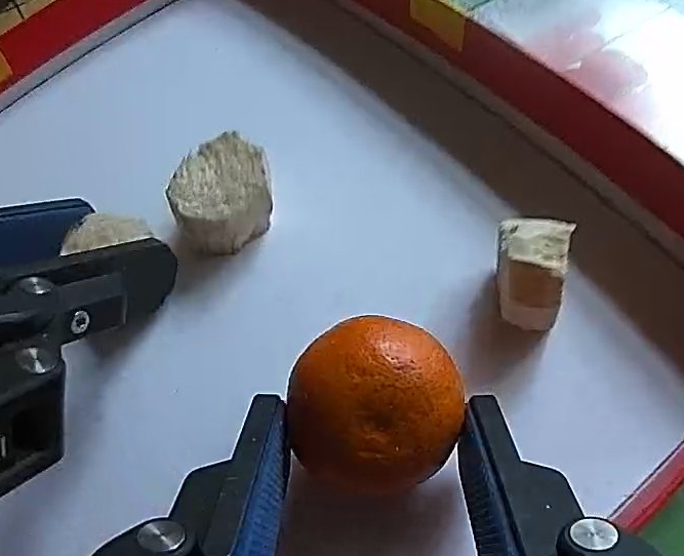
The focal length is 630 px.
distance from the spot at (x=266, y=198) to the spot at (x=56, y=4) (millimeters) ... 149
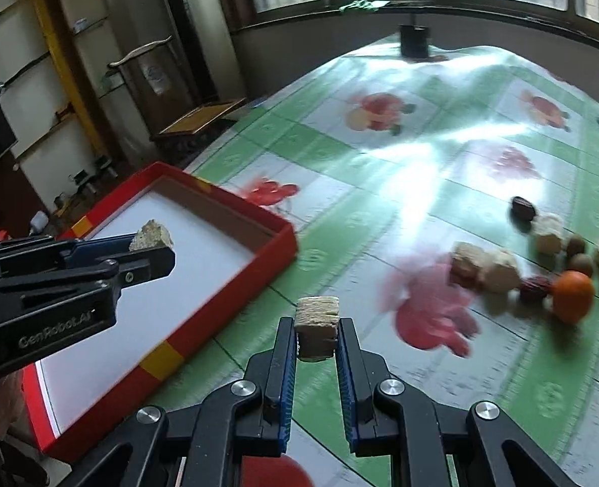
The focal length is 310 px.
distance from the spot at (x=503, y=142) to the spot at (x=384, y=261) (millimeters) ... 247
